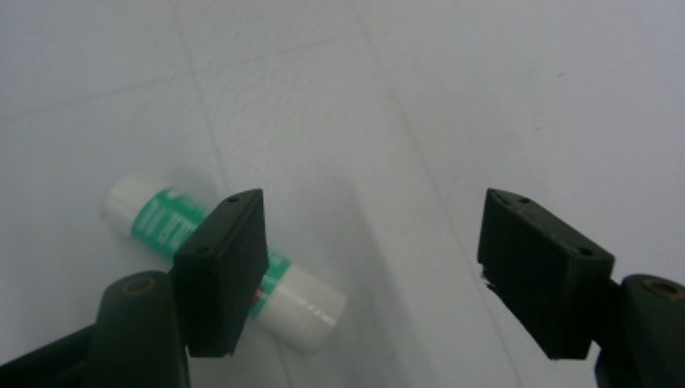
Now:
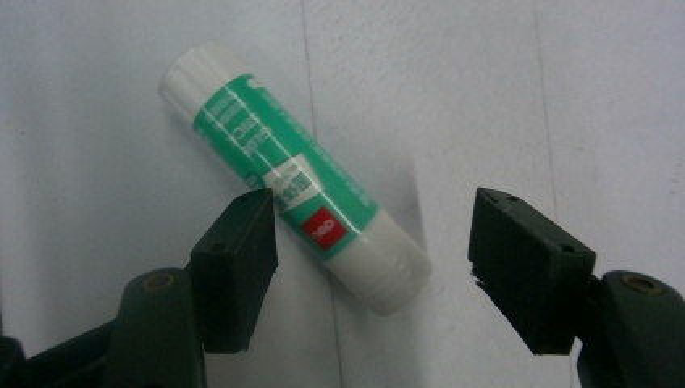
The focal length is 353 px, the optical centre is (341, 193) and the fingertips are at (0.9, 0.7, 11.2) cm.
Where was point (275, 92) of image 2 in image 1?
[194, 196]
